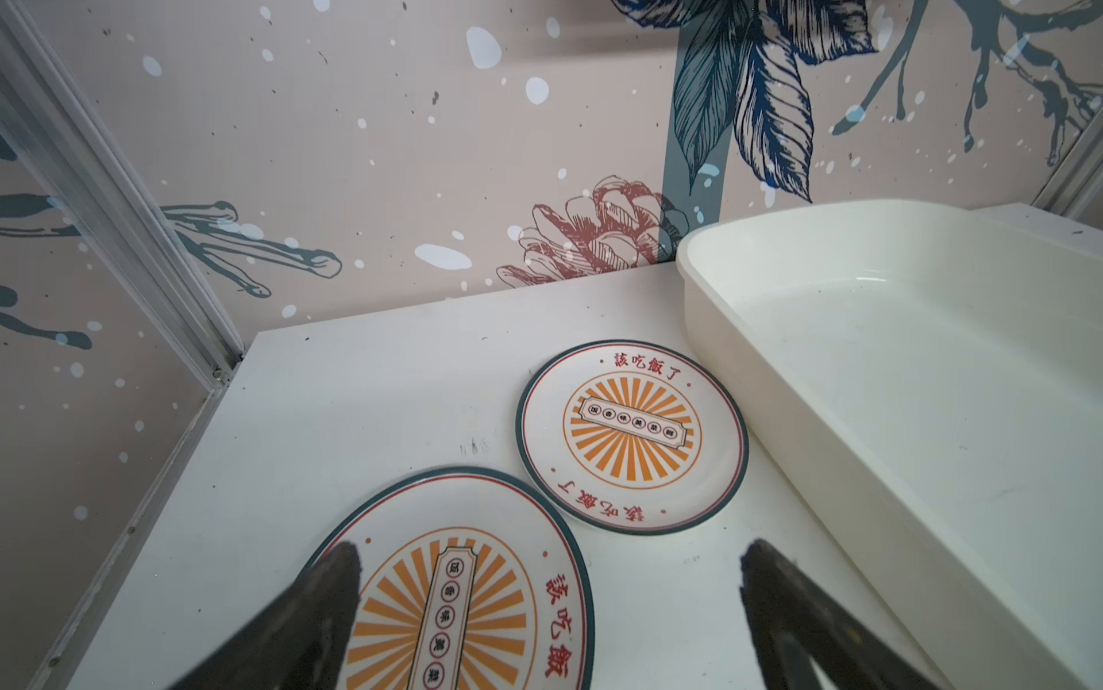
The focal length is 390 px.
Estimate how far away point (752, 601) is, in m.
0.091
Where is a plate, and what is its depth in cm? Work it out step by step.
Pixel: (629, 422)
Edge pixels: (517, 437), (747, 437)
Apparent size = 747 - 517 = 230 px
Physical size ≈ 17.7 cm
Depth = focal length * physical size / apparent size = 390 * 17.7 / 230 = 30.0 cm
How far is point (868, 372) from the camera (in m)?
0.350
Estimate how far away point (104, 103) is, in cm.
32.3
